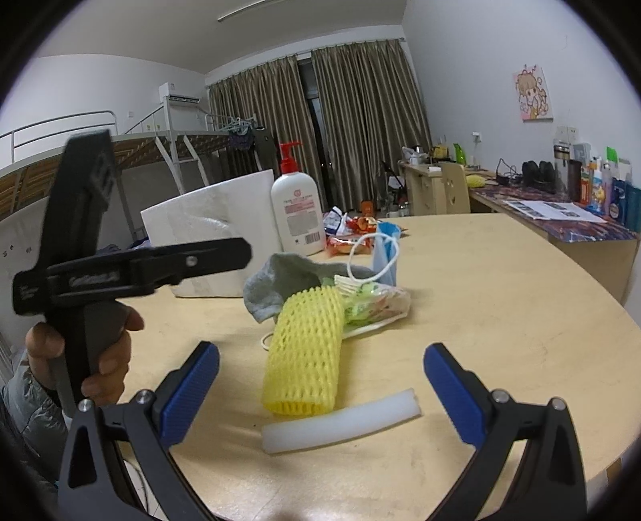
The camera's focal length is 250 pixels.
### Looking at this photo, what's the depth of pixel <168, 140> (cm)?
Approximately 154.2 centimetres.

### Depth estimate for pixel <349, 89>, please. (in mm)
About 2817 millimetres from the camera.

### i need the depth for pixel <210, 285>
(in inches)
Roughly 13.3 inches from the viewpoint.

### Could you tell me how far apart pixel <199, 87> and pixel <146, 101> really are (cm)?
About 129.9 centimetres apart.

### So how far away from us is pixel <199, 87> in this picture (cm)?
Somewhere near 287.7 centimetres.

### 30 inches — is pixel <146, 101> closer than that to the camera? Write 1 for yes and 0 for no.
0

